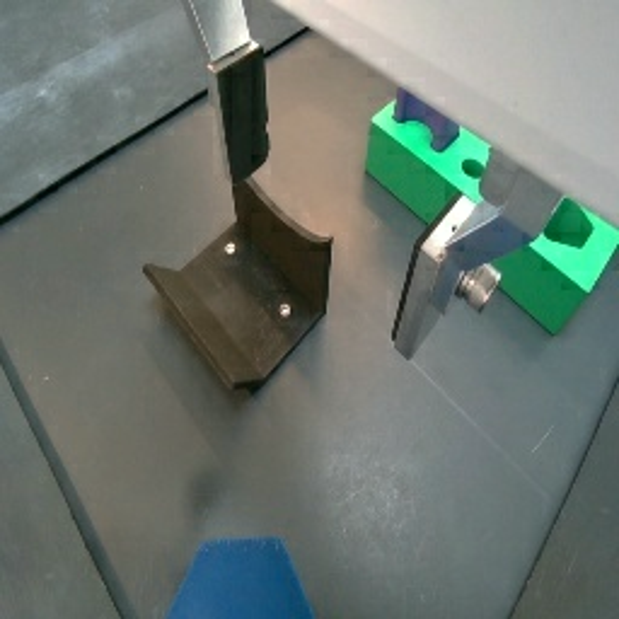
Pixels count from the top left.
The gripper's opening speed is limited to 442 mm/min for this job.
Prompt: Tell me the distance from the viewpoint to the fixture at (247, 296). Answer in a sentence.
Response: It's about 34.3 cm away.

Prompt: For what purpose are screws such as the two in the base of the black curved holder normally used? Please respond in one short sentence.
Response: They are normally used to fasten an object securely to a surface.

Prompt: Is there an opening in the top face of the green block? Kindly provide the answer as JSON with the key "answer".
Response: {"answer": "yes"}

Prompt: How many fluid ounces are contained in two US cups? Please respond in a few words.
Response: 16 US fluid ounces

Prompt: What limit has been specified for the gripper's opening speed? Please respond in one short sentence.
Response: The gripper's opening speed is limited to 442 mm/min.

Prompt: How far does pixel (409, 233) lie from the point of view of this shot? Answer in a sentence.
Response: It's roughly 38.9 cm from the lens.

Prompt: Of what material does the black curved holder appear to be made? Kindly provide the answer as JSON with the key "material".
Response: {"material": "plastic"}

Prompt: What is the depth value of the board at (545, 281)? Tell me briefly.
Response: 31.9 cm.

Prompt: how about pixel (158, 482), is it farther than 42 cm from the camera
Response: No.

